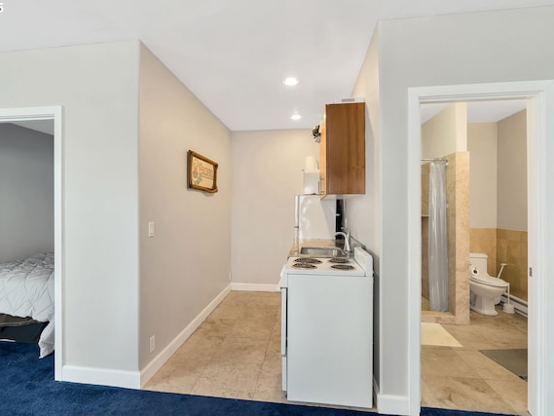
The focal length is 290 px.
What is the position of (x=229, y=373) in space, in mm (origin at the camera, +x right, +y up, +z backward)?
(-386, -1334, -2367)

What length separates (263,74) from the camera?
107 inches

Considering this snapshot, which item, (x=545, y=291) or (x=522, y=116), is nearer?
(x=545, y=291)

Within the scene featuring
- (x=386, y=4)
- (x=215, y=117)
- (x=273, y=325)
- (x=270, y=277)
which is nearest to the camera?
(x=386, y=4)

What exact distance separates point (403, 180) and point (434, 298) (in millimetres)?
2404

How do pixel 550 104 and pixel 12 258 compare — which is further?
pixel 12 258

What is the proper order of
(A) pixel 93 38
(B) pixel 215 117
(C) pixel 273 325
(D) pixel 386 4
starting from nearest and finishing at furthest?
(D) pixel 386 4 → (A) pixel 93 38 → (C) pixel 273 325 → (B) pixel 215 117

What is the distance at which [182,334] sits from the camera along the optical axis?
9.46 ft

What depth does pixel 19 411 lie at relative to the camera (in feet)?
6.20

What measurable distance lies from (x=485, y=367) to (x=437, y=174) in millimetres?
2121

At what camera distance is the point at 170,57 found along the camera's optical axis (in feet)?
7.85

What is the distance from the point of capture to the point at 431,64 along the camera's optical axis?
1902 millimetres

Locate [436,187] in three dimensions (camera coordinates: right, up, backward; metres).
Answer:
(1.96, 0.25, -3.67)

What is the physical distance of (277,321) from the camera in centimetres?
346

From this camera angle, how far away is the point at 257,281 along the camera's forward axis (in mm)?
4701

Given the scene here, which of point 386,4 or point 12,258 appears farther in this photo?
point 12,258

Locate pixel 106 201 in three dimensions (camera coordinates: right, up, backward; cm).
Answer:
(-127, 5, -217)

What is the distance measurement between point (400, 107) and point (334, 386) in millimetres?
1882

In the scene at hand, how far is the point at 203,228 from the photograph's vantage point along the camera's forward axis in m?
3.52

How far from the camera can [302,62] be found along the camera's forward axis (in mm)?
2498

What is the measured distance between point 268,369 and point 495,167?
4.05 meters

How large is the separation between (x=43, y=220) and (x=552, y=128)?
6.02 m

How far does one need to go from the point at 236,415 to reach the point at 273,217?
3032 millimetres
